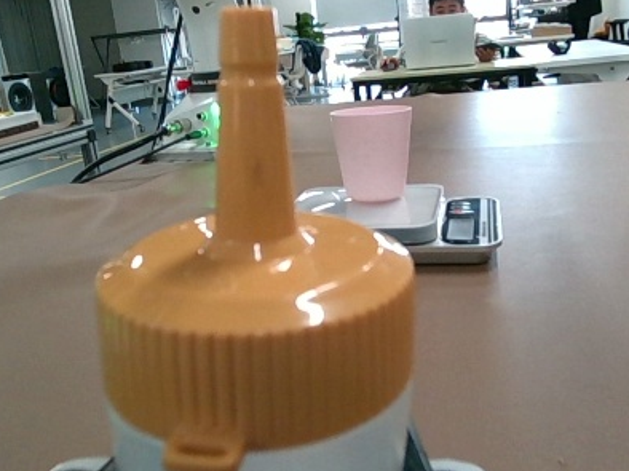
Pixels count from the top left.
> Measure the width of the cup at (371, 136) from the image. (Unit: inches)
Just about 2.5 inches.
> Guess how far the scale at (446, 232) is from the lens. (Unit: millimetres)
I'd say 531 millimetres.
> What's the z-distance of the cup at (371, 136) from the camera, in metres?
The camera is 0.551 metres from the cup at (371, 136).
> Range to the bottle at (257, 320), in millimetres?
It's roughly 81 millimetres from the lens.
